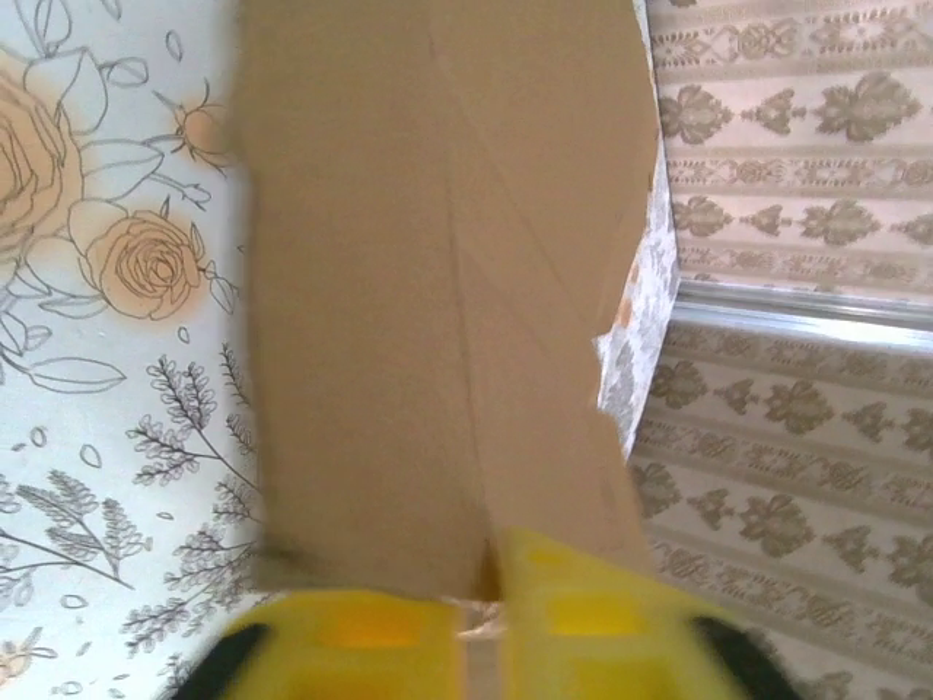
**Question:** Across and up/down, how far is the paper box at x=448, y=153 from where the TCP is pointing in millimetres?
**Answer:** 12 mm to the left, 43 mm up.

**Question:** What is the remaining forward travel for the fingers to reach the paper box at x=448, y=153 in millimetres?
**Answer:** 171 mm.

